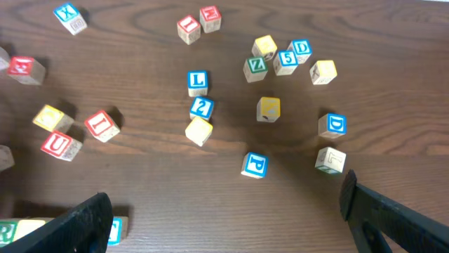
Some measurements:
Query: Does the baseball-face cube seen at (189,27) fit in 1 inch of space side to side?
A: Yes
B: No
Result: B
